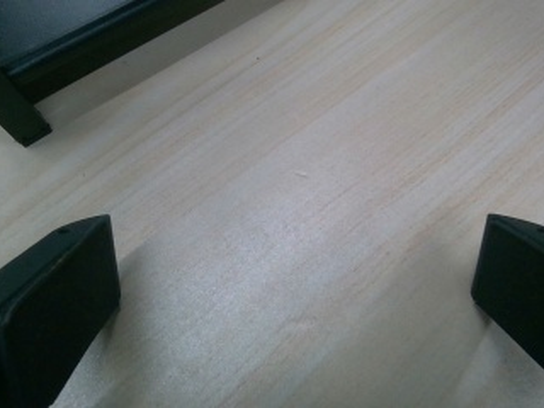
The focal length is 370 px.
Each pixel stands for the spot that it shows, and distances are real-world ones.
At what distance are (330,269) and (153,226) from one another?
0.226 feet

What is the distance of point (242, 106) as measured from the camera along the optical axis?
167 mm

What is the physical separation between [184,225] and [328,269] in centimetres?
5.7

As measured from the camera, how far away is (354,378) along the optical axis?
0.120 meters

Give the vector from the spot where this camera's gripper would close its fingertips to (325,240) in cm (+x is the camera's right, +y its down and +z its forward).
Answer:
(1.5, 0.6, 2.6)

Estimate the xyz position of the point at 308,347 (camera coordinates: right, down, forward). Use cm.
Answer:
(1.2, 4.8, 12.4)

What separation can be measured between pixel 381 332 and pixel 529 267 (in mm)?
57

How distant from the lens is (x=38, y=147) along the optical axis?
0.156m

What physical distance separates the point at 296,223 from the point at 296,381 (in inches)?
2.18

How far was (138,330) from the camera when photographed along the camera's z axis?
0.124 metres

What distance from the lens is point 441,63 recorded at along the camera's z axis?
18.1 centimetres

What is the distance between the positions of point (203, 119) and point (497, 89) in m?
0.137

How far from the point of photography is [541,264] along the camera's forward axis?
7.8 cm

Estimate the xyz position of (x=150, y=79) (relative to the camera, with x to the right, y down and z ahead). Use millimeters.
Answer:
(-58, -60, 174)

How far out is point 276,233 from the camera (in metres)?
0.141

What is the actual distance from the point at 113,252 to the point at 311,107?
0.360 ft

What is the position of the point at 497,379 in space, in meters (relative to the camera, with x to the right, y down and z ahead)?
(0.072, 0.057, 0.120)

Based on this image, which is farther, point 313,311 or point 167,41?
point 167,41

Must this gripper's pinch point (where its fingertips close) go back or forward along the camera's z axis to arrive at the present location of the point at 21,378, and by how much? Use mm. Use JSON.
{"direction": "back", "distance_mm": 56}

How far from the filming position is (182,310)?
12.8 centimetres

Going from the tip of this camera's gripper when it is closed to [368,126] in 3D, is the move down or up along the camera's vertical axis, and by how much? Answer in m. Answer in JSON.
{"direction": "up", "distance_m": 0.042}

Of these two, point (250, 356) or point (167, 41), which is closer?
point (250, 356)

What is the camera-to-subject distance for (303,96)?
170 mm

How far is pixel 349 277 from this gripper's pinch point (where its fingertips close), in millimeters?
36
